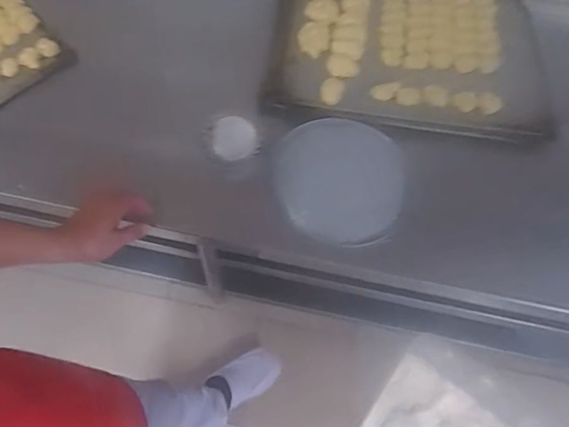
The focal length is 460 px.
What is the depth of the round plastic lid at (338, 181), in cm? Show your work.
Opposite edges: (272, 181), (405, 181)
Physical span ~ 21.6 cm
Apparent span = 405 - 272 = 133 px
Depth = focal length * physical span / apparent span = 460 * 21.6 / 133 = 74.7 cm
